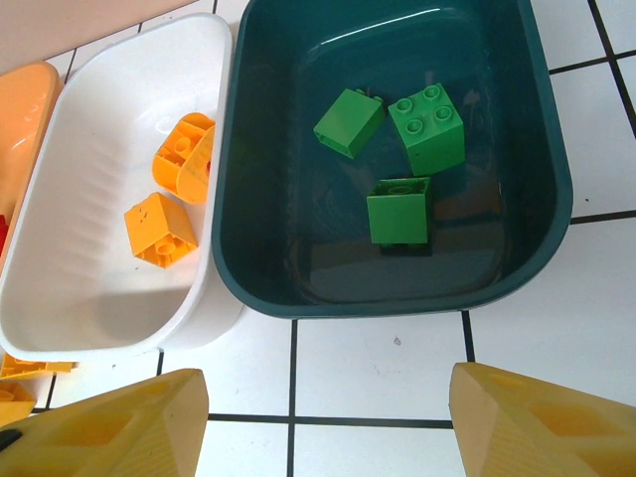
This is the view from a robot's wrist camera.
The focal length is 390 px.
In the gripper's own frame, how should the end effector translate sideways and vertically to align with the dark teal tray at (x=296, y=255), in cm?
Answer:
The in-plane displacement from the gripper axis to the dark teal tray at (x=296, y=255) amounts to 1.6 cm left and 4.8 cm down.
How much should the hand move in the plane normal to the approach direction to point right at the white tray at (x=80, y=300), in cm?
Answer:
The alignment correction needed for the white tray at (x=80, y=300) in the gripper frame is 18.2 cm left and 9.9 cm down.
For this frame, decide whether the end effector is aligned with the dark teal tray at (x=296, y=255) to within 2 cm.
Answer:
no
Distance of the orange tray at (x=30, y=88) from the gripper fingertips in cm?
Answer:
Measured from the fingertips, the orange tray at (x=30, y=88) is 42.9 cm away.
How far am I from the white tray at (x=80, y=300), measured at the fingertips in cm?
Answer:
Distance from the claw tips to the white tray at (x=80, y=300) is estimated at 27.2 cm.
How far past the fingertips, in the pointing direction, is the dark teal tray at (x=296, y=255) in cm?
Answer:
Moving straight along its axis, the tool tip reaches the level of the dark teal tray at (x=296, y=255) after 15.5 cm.
